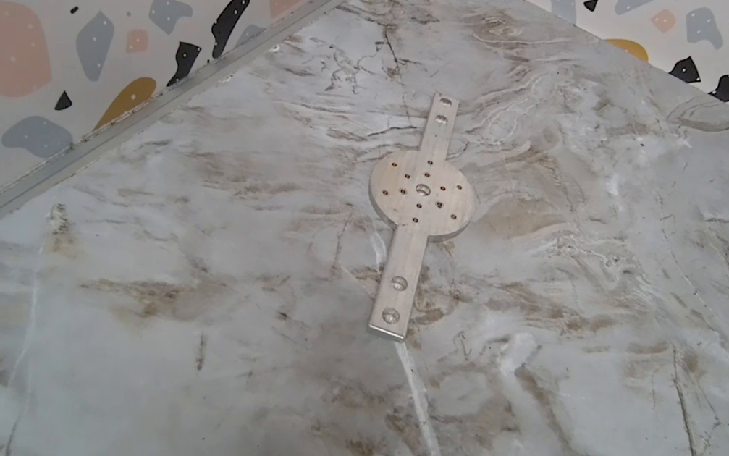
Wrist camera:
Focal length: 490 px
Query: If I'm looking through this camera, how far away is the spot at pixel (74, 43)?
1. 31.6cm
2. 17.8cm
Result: 1. 31.6cm
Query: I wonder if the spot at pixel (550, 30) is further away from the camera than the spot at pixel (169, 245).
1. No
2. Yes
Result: 2. Yes
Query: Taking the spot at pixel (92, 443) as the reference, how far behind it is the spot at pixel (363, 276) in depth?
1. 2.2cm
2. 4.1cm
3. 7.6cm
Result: 3. 7.6cm
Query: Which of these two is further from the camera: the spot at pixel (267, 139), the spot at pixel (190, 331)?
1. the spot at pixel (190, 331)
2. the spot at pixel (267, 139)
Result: 2. the spot at pixel (267, 139)
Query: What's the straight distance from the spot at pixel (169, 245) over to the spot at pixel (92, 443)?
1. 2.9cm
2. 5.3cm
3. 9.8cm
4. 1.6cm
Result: 3. 9.8cm
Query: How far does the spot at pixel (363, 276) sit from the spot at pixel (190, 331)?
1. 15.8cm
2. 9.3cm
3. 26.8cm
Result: 2. 9.3cm
